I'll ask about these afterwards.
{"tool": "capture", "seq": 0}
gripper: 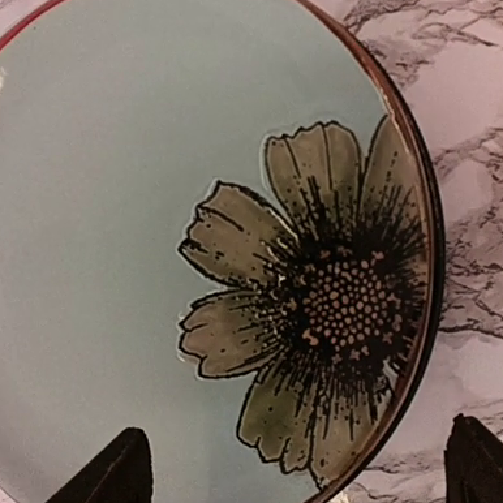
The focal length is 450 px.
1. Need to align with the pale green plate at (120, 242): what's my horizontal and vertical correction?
6.0 cm left, then 1.7 cm up
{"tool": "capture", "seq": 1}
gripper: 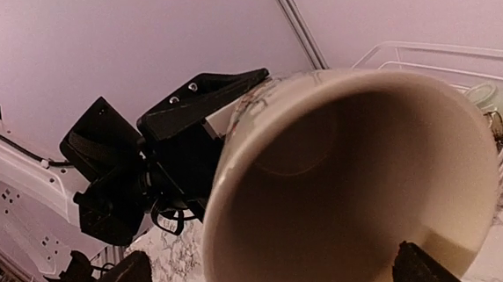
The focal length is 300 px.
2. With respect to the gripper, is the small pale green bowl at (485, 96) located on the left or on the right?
right
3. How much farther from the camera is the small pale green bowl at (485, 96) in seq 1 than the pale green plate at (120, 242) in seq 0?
15.0 cm
